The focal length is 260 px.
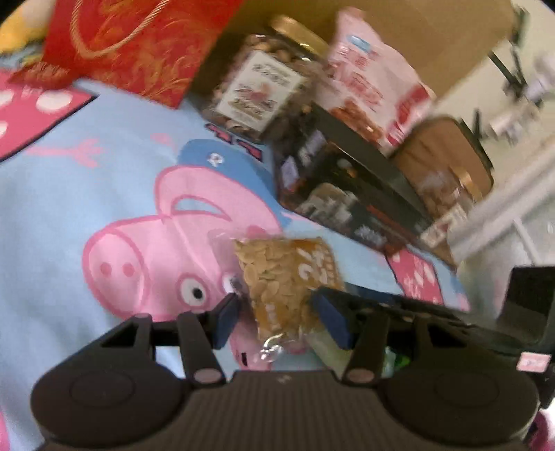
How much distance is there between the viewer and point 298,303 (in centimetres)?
15.0

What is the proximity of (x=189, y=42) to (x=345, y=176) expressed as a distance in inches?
8.02

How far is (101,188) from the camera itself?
5.45 inches

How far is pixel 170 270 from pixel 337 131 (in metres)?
0.211

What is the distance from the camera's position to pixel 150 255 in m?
0.140

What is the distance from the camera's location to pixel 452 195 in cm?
36.6

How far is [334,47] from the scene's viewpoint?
0.887 ft

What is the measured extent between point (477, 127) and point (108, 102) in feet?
2.106

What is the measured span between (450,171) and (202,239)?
0.426 m

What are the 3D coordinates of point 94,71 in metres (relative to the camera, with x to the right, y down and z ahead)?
(-0.200, -0.177, 0.173)

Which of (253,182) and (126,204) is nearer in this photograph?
(126,204)

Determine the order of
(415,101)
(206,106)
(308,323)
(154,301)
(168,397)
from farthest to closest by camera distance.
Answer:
(415,101), (206,106), (308,323), (154,301), (168,397)

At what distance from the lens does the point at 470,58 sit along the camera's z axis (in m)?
0.286

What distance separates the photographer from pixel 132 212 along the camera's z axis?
0.146 meters

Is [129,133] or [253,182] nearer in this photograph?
[129,133]

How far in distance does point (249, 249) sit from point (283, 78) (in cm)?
19.2

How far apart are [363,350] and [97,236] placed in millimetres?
147

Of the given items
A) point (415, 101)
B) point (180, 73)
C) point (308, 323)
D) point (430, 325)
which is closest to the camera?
point (430, 325)

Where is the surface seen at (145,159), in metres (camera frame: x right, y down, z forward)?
(-0.109, -0.062, 0.175)

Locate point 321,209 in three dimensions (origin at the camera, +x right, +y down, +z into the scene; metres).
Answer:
(0.038, -0.030, 0.259)

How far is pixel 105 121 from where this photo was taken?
168 mm

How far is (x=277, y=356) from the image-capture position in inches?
6.11

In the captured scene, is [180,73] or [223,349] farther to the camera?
[180,73]
